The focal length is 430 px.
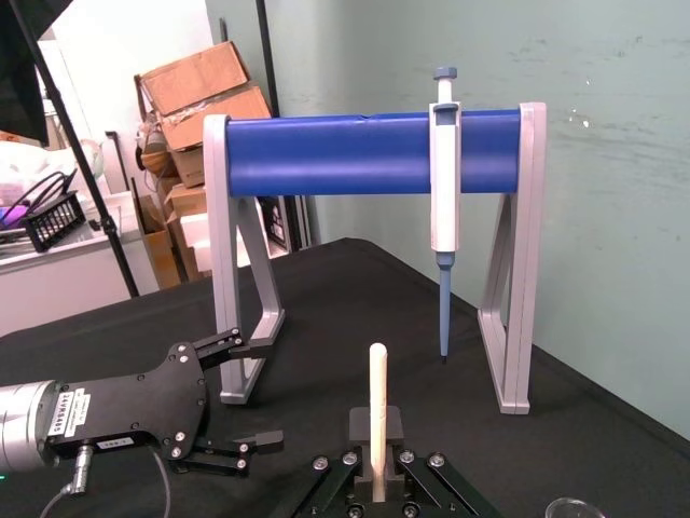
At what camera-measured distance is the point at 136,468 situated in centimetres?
38.1

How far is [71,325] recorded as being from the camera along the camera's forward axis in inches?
23.55

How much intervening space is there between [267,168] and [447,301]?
7.90 inches

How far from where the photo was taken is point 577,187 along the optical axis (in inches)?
27.08

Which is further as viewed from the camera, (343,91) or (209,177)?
(343,91)

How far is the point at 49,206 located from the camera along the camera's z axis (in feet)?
3.338

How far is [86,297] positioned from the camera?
1083 mm

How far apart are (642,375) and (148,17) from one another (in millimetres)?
2464

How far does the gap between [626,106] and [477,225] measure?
1.224 ft

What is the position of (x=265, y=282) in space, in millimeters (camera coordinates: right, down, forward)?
(-104, 20, 530)

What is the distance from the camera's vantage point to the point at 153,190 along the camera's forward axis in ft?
7.573

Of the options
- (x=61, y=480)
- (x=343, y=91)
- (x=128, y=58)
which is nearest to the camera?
(x=61, y=480)

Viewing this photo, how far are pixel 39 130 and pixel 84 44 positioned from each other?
138.2 cm

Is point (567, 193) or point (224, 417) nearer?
point (224, 417)

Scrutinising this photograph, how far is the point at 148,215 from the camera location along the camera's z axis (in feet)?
7.148

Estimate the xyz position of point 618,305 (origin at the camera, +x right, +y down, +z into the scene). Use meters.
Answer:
(0.438, 0.065, 0.686)

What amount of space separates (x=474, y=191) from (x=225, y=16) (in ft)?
6.742

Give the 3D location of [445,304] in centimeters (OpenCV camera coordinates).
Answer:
(8.6, 3.5, 37.7)

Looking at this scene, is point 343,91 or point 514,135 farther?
point 343,91

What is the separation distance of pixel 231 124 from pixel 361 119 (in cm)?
11.8

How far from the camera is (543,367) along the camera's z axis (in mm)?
463

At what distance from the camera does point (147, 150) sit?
1865 millimetres

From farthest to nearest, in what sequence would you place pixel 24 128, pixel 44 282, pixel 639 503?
pixel 44 282
pixel 24 128
pixel 639 503
